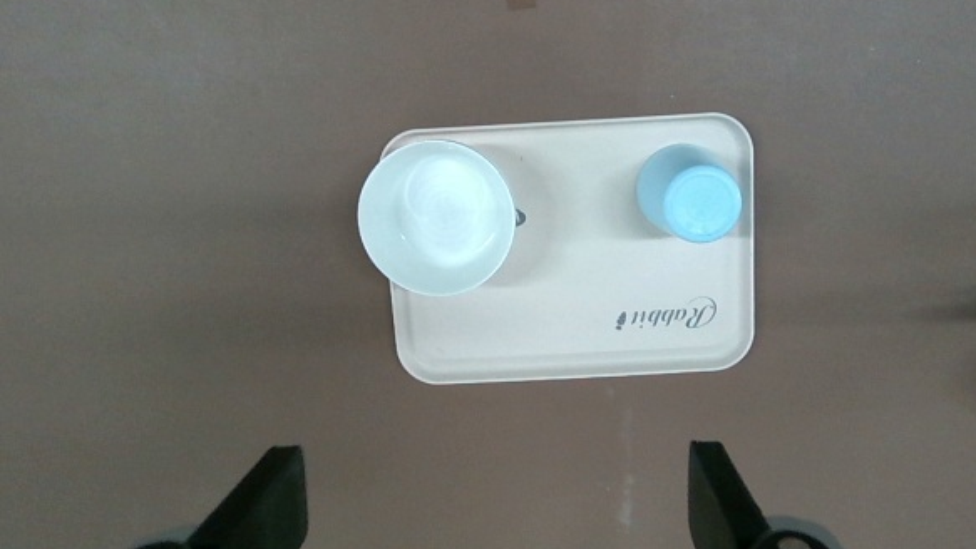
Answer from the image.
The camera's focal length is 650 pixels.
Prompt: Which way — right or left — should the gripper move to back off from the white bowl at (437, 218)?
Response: Right.

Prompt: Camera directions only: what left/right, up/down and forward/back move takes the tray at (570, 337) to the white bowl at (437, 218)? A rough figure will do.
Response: Left: 11 centimeters, then up: 10 centimeters, then back: 3 centimeters.

